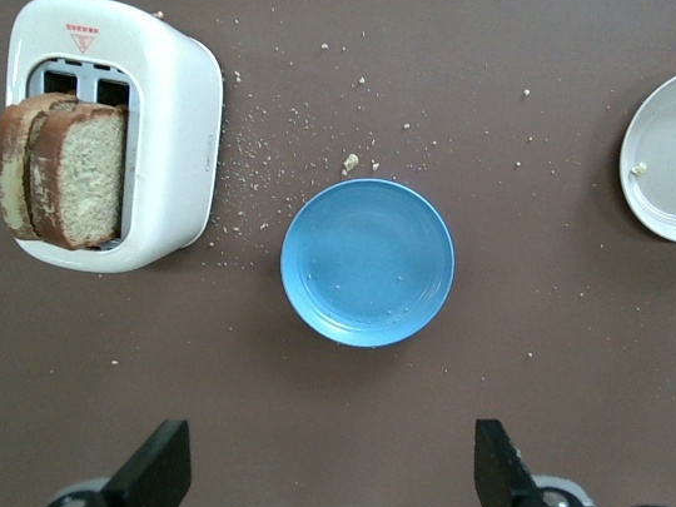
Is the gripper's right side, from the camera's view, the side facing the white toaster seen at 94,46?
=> No
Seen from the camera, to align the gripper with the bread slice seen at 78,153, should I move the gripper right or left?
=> Left
